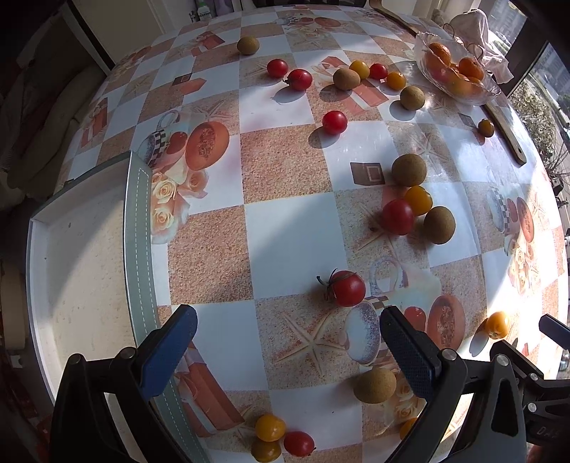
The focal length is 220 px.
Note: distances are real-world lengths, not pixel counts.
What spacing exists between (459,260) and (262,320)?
15.4cm

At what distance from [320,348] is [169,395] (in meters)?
0.11

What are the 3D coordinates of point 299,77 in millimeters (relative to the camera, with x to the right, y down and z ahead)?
(11, -146, 154)

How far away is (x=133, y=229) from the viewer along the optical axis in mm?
123

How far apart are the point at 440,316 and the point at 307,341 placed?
0.10 m

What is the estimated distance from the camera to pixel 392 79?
15.9 centimetres

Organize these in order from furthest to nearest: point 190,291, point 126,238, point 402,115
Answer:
point 402,115 → point 190,291 → point 126,238

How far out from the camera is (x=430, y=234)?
0.414 ft

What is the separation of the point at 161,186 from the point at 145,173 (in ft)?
0.06

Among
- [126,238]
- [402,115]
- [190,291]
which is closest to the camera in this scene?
[126,238]

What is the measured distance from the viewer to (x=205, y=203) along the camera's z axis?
15.3 cm

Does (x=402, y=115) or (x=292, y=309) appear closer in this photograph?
(x=292, y=309)

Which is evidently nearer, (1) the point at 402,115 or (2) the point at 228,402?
(2) the point at 228,402

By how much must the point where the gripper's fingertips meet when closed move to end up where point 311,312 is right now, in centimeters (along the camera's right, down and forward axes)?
(1.5, 0.9, 0.3)

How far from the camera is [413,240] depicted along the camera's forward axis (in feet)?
0.45

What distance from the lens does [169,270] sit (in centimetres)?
14.4

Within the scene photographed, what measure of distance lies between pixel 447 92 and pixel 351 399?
32.0 centimetres

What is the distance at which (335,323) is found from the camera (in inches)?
5.16

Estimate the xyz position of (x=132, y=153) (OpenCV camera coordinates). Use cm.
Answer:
(-11.7, -6.8, 12.7)

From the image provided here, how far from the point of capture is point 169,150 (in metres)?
0.17

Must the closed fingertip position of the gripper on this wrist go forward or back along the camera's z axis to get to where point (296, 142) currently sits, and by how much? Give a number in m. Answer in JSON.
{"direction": "forward", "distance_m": 0.028}

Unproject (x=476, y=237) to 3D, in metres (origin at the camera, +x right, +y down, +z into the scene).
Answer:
(0.159, -0.005, 0.135)

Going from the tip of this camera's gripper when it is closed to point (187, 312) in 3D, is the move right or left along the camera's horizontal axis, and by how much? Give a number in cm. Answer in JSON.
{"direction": "left", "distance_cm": 4.8}

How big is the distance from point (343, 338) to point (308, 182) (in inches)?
4.28

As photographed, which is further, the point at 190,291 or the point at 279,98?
the point at 279,98

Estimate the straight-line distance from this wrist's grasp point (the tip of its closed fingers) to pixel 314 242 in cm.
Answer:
4.1

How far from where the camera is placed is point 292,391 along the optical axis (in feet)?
0.40
